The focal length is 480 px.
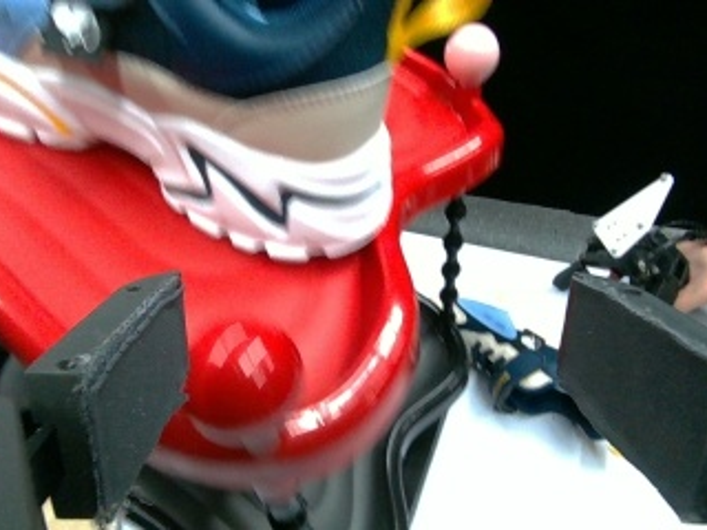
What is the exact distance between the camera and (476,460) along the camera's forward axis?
45.6 cm

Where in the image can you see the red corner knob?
(244, 372)

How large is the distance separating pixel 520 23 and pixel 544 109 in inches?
10.03

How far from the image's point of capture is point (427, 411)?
377mm

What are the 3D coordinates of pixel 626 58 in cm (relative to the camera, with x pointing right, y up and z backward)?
(70.1, 53.2, -126.0)

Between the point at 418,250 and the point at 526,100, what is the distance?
3.130 ft

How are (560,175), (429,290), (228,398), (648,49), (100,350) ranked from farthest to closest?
1. (560,175)
2. (648,49)
3. (429,290)
4. (228,398)
5. (100,350)

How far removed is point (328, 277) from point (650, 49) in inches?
54.45

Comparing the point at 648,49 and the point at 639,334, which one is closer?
the point at 639,334

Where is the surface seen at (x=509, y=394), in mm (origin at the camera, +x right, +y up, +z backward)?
(146, -122, -459)

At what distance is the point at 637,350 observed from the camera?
81 mm

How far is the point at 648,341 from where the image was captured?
0.08 m

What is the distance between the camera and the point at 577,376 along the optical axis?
0.313 ft

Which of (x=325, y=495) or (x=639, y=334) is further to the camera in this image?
(x=325, y=495)

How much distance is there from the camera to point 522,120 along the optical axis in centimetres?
146.6

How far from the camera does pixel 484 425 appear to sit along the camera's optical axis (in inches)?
18.97

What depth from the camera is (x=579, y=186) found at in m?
1.54

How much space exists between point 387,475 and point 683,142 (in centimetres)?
142.1
